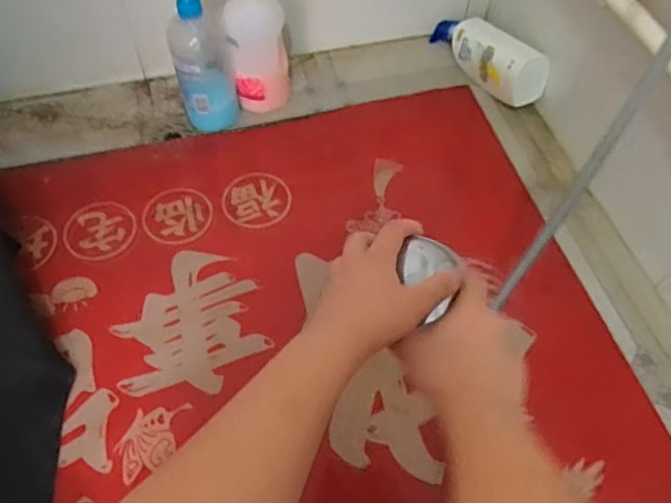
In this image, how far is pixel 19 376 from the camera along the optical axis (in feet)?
2.270

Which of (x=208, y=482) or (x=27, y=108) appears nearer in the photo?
(x=208, y=482)

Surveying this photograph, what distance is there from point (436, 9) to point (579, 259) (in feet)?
1.832

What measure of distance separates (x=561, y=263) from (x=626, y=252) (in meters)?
0.095

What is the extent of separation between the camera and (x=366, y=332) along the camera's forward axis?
0.344 m

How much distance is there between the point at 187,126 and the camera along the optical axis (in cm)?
97.7

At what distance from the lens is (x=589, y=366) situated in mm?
790

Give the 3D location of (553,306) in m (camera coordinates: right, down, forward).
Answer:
(0.310, 0.080, 0.833)

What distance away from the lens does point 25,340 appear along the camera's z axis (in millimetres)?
714

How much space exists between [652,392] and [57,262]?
826mm

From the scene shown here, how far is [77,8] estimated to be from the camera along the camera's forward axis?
36.37 inches

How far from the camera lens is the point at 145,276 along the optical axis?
0.806 meters

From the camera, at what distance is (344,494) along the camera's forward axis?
0.643 meters

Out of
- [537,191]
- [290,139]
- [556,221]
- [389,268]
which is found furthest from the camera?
[290,139]

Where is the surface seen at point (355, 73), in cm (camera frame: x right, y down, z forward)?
(3.4, -32.8, 108.2)

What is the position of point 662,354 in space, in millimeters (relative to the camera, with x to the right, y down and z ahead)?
(425, 136, 762)

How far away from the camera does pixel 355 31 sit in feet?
3.619

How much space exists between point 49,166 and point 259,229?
0.384 metres

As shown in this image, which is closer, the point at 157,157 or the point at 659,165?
the point at 659,165

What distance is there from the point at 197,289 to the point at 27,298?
224 mm

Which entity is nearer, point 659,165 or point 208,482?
point 208,482

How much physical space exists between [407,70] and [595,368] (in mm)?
625

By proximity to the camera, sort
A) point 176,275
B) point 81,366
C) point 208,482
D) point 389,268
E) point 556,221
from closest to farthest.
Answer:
point 208,482 → point 389,268 → point 556,221 → point 81,366 → point 176,275
